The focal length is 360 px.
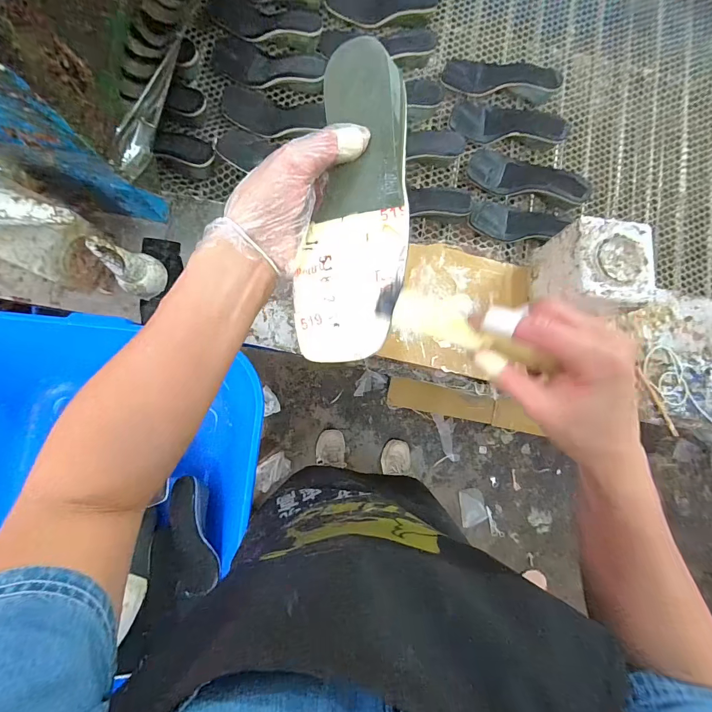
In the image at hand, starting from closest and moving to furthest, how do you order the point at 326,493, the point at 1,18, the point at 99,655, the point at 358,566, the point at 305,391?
the point at 99,655
the point at 358,566
the point at 1,18
the point at 326,493
the point at 305,391

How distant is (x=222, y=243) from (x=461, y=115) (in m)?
0.676

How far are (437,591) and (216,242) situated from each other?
0.820 ft

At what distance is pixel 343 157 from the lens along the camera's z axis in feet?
0.762

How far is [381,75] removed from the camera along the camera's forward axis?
23.1 centimetres

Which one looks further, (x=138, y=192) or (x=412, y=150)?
(x=412, y=150)

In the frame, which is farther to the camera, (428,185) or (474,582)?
(428,185)

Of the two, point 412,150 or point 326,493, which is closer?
point 326,493

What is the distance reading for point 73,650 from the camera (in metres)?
0.156

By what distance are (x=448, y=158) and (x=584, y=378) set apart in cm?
60.8

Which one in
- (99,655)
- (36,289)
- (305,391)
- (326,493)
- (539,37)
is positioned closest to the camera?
(99,655)

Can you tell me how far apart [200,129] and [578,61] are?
777 millimetres

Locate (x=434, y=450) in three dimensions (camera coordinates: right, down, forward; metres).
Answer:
(0.290, 0.348, 1.329)

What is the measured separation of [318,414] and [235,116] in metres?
0.925

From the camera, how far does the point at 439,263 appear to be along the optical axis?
56.9 cm

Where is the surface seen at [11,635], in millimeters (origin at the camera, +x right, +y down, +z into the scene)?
(-144, 117, 150)

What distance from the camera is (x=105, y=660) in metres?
0.166

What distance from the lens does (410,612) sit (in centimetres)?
19.7

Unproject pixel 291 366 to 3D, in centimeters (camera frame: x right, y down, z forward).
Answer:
(-23.7, 3.8, 131.4)

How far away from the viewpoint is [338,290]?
24.3cm

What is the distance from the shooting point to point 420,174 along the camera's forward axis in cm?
68.4

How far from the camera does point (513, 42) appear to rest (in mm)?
732

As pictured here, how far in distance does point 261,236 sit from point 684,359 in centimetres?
77.4
